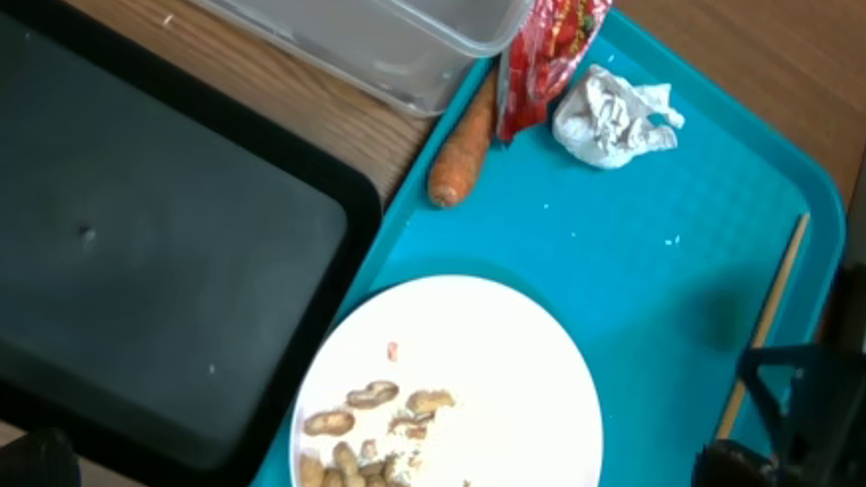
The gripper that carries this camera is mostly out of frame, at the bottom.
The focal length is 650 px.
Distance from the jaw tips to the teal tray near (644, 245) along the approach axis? Around 12.5 inches forward.
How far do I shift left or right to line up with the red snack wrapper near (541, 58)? About 3.8 inches to the right.
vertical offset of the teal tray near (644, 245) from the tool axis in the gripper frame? For the arm to point straight at the teal tray near (644, 245), its up/down shift in the gripper's own frame is 4.9 inches down.
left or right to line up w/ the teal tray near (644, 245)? Right.
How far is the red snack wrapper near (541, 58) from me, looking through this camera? The camera is 15.9 inches from the red snack wrapper near (541, 58).
